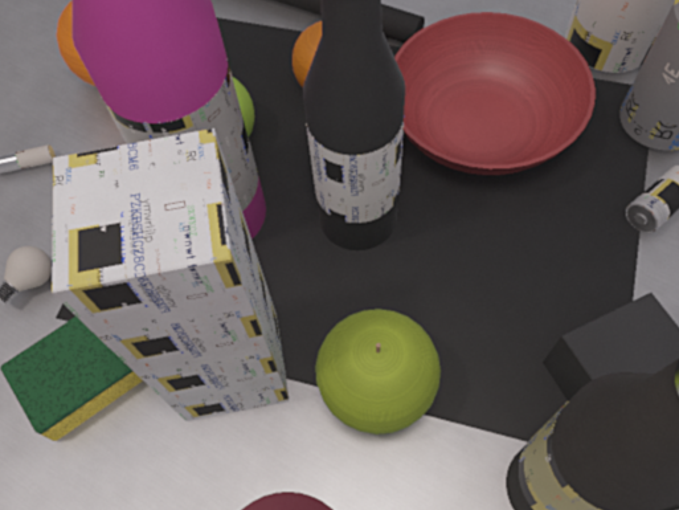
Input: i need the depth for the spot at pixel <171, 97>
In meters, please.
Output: 0.346
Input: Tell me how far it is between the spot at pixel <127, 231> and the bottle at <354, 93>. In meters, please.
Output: 0.151
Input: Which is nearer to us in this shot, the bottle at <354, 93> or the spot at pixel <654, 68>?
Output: bottle at <354, 93>
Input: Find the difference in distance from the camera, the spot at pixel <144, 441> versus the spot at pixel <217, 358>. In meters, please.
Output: 0.083
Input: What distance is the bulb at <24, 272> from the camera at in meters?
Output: 0.460
